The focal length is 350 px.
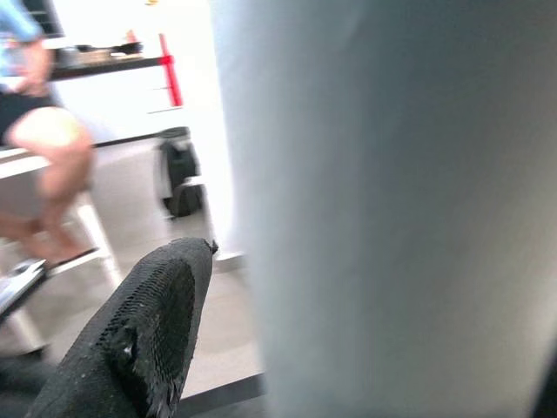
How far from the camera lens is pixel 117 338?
60 millimetres

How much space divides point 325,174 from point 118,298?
0.050 m

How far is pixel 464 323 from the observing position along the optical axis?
4.6 cm

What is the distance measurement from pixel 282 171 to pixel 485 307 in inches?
1.23

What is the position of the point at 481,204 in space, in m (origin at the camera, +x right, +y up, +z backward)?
(0.022, 0.000, -0.039)

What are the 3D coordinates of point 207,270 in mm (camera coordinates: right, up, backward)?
(-20, -16, -92)

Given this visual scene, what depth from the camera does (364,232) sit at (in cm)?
4.3

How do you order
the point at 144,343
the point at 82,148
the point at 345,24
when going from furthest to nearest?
the point at 82,148 > the point at 144,343 > the point at 345,24

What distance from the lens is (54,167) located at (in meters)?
0.895

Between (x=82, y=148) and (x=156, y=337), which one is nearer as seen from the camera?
(x=156, y=337)

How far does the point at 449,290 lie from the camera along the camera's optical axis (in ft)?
0.146

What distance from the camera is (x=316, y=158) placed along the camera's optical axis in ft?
0.135

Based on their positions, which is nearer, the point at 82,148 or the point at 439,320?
the point at 439,320

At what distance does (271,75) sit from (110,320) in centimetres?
5.1

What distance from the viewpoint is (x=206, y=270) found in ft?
0.298

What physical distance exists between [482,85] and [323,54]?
16 mm

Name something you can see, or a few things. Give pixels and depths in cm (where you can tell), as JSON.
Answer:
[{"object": "leg", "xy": [392, 210], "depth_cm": 4.1}, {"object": "seated person", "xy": [43, 148]}]

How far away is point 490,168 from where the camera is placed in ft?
0.123
